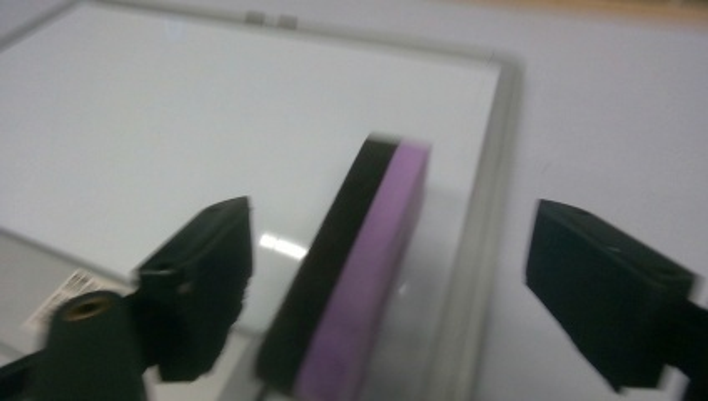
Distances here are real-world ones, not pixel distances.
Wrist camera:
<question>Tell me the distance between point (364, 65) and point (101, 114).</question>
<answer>7.8 inches</answer>
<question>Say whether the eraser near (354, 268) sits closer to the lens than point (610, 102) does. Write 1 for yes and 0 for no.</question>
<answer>1</answer>
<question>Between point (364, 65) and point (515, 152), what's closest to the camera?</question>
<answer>point (515, 152)</answer>
